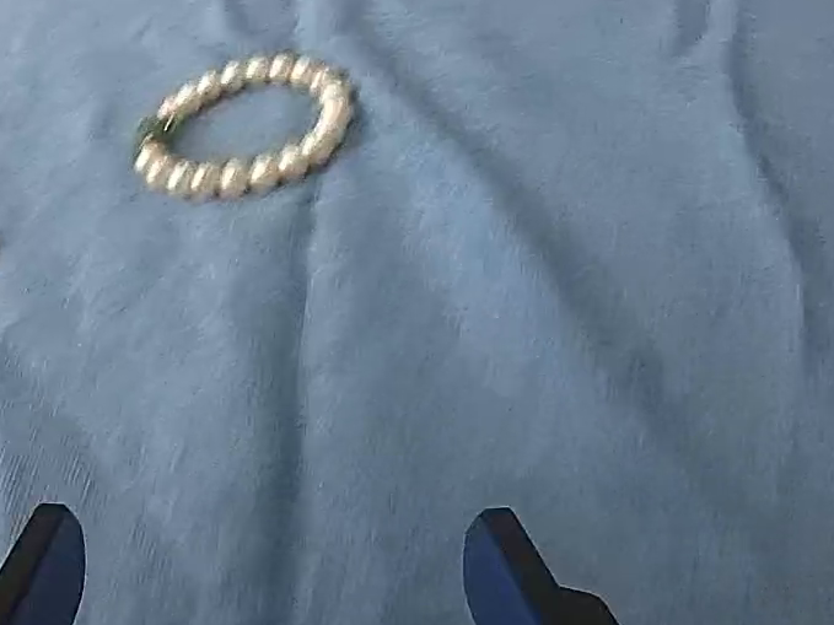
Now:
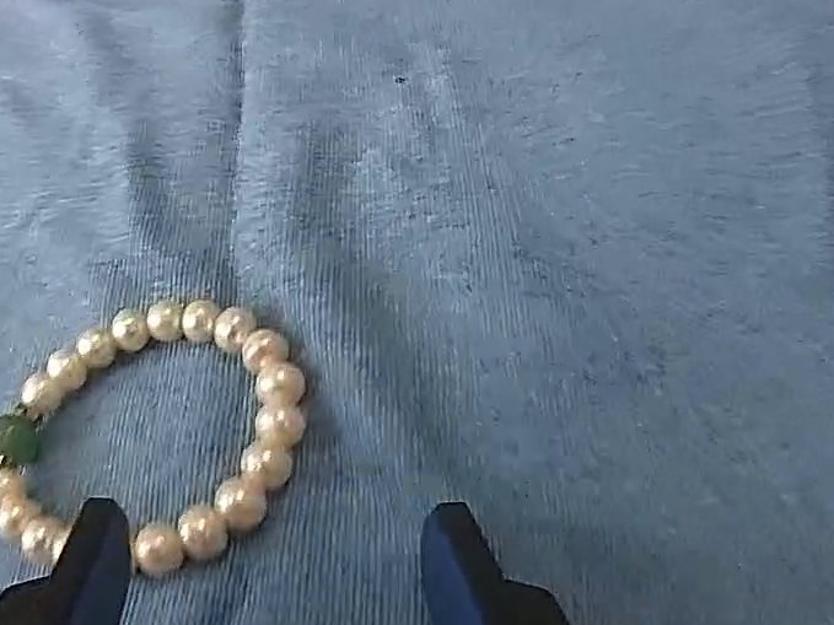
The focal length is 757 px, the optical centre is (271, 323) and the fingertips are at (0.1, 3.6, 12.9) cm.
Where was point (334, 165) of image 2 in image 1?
out of view
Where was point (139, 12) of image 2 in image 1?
out of view
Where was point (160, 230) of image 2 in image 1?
[245, 32]
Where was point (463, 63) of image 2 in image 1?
out of view
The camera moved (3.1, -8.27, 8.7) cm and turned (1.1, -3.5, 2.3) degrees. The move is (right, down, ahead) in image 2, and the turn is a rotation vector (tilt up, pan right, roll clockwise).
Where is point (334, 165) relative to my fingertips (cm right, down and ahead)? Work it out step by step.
In image 1: out of view, so can't triangulate
Estimated depth ≈ 18.5 cm
Right of the camera = (x - centre x) · depth / focal length = (334 - 271) · 18.5 / 757 = 1.5 cm
Down from the camera = (y - centre y) · depth / focal length = (165 - 323) · 18.5 / 757 = -3.9 cm
Offset = (right, down, depth) - fingertips = (1.5, -3.9, 18.5) - (0.1, 3.6, 12.9) = (1.4, -7.5, 5.6) cm
Would closing now pinch that exact spot? no
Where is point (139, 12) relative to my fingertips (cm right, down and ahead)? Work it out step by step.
In image 1: out of view, so can't triangulate
Estimated depth ≈ 27.0 cm
Right of the camera ≈ -5.1 cm
Down from the camera ≈ -11.9 cm
Offset = (right, down, depth) - fingertips = (-5.1, -11.9, 27.0) - (0.1, 3.6, 12.9) = (-5.2, -15.5, 14.1) cm
Would closing now pinch that exact spot? no
